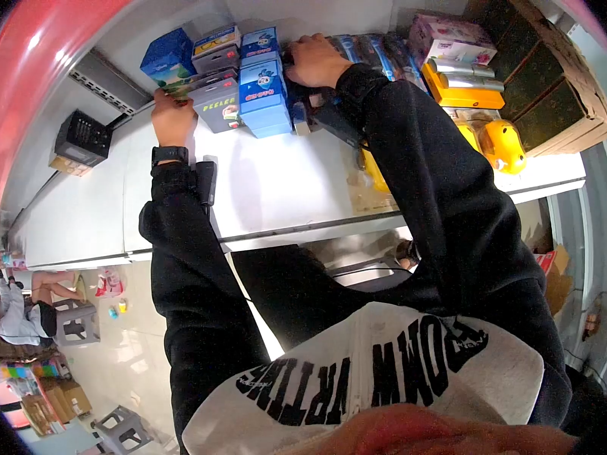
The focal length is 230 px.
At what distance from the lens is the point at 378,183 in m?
0.283

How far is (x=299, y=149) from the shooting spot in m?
0.348

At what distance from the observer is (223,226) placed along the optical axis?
35.3cm

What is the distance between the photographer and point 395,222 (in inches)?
13.70

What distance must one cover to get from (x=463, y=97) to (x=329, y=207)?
30.9 cm

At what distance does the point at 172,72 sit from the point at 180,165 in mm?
162

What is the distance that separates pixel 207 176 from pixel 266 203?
106mm

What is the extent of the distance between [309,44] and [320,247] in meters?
0.903

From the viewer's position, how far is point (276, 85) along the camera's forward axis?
26.5 centimetres

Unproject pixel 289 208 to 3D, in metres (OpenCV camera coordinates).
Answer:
(-0.021, -0.028, 0.344)

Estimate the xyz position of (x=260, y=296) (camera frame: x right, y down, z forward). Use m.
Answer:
(-0.097, 0.157, 0.512)

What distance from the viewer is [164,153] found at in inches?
12.21

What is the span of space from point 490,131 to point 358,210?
0.895ft

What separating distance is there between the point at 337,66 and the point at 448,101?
0.206 metres

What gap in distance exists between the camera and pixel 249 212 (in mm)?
353

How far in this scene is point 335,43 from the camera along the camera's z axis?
1.149 feet

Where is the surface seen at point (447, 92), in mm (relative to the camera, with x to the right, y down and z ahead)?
(238, -220, 282)

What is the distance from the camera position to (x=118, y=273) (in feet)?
3.766
